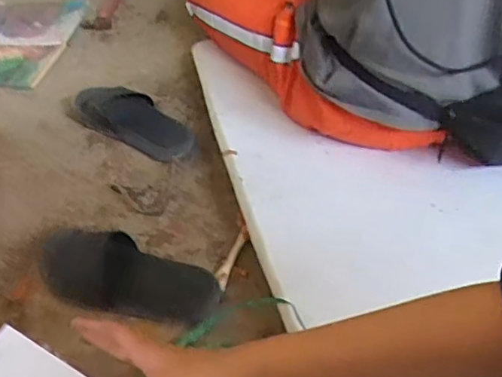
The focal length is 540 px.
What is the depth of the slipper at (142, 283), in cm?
77.4
